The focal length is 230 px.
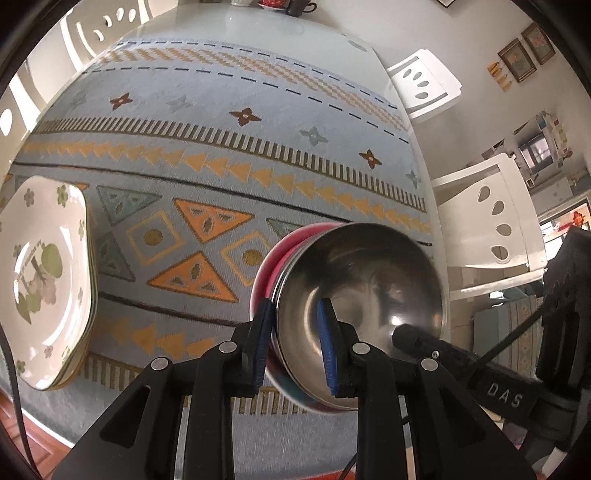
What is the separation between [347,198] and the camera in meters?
0.281

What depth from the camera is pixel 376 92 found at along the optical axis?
435 millimetres

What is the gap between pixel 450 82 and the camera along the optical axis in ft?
1.364

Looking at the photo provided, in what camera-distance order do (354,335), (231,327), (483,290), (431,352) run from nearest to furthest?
(354,335) < (431,352) < (231,327) < (483,290)

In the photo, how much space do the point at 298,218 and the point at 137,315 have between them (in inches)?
7.49

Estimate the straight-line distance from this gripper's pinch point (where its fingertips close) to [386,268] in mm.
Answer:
75

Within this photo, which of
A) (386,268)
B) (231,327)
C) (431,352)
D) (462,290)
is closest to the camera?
(431,352)

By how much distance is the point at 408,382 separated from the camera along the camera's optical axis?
0.061 metres

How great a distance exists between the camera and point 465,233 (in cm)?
50.2

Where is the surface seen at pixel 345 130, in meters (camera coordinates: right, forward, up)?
(0.085, 0.327, 0.187)

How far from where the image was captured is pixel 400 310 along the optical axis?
15.2 centimetres

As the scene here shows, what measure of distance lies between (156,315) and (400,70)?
3.349ft

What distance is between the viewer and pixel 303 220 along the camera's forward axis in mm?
247

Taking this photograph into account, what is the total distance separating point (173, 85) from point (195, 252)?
0.271 meters

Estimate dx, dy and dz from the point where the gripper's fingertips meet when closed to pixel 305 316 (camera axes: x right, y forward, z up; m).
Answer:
(0.007, -0.001, -0.007)

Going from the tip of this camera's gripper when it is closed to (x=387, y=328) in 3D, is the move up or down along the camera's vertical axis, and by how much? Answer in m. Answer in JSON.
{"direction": "down", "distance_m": 0.027}

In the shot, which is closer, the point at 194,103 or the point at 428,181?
the point at 194,103

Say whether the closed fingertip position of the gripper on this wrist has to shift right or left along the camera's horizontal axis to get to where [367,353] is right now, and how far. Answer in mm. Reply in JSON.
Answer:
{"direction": "right", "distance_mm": 27}

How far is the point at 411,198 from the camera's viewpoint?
1.094 ft

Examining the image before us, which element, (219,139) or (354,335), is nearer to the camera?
(354,335)

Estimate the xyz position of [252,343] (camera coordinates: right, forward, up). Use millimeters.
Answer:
(-16, 81, -37)

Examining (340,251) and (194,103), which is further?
(194,103)

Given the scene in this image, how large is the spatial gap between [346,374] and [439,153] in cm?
166.1

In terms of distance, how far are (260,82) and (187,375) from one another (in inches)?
15.56

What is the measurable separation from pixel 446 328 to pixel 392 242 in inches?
10.29

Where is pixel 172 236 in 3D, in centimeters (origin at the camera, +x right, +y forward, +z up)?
(-11.4, 19.3, 1.0)

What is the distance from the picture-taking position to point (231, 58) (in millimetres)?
304
